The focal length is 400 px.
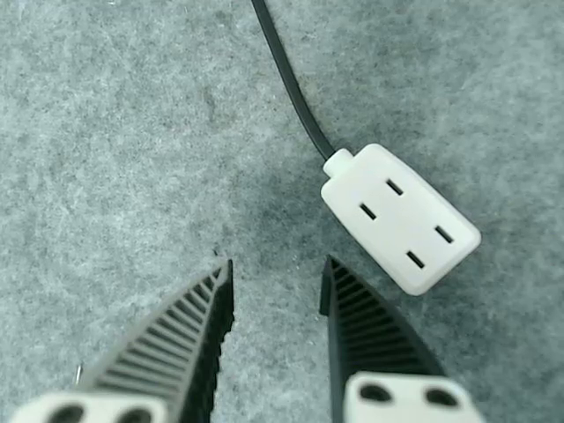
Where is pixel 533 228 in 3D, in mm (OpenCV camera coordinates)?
(89, 6, 141)

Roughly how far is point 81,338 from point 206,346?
0.116 meters

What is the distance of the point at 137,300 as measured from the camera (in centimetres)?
17.3

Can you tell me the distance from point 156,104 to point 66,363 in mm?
122

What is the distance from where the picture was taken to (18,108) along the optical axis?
0.636 ft

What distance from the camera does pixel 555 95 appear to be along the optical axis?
5.58 inches

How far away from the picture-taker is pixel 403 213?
0.426ft

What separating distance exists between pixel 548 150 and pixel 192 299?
13.1 centimetres

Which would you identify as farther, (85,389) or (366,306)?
(366,306)

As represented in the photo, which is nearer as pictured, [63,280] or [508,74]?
[508,74]

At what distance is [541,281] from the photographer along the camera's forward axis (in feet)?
0.455

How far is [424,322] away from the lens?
14.6 centimetres

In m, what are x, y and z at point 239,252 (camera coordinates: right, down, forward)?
(-0.017, 0.017, 0.164)

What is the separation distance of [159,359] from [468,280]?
111 mm

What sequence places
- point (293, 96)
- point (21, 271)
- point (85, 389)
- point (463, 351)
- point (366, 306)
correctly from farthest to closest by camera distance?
point (21, 271)
point (293, 96)
point (463, 351)
point (366, 306)
point (85, 389)

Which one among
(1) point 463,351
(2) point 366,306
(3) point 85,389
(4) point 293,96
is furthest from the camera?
(4) point 293,96

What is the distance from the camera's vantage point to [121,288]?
17.5 centimetres

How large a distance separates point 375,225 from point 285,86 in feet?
0.234

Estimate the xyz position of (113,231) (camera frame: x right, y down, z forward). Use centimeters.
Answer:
(-7.4, 0.9, 17.8)

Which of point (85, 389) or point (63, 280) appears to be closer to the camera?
point (85, 389)

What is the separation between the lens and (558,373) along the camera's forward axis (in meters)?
0.136

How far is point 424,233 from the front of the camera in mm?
127

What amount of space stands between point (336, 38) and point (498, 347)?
131 millimetres
